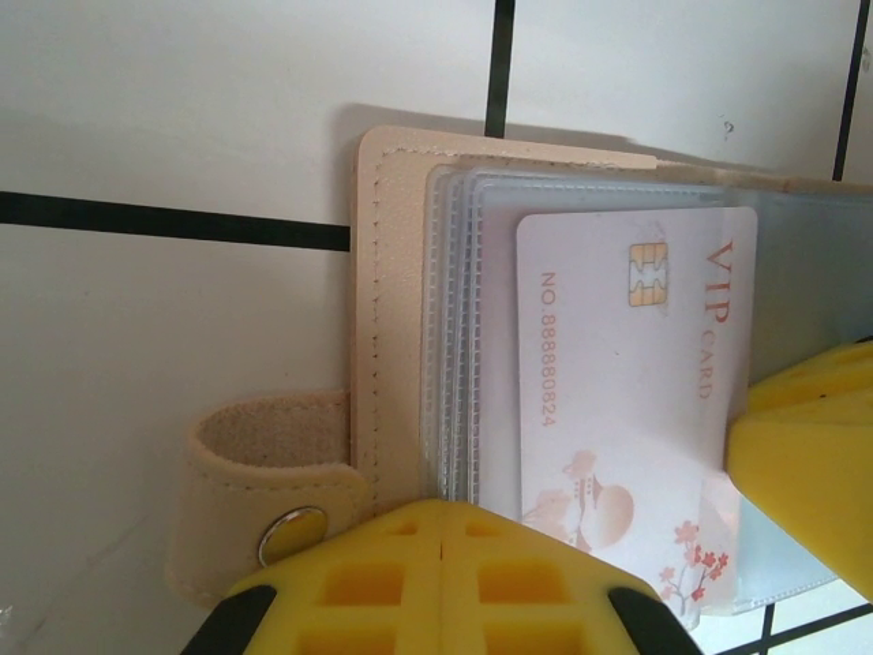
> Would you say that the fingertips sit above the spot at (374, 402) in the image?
No
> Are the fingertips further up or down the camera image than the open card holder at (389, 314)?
Down
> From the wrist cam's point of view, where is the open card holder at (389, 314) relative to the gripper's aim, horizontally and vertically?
Left by 9 millimeters, then up by 35 millimeters
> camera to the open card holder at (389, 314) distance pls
Around 89 millimeters
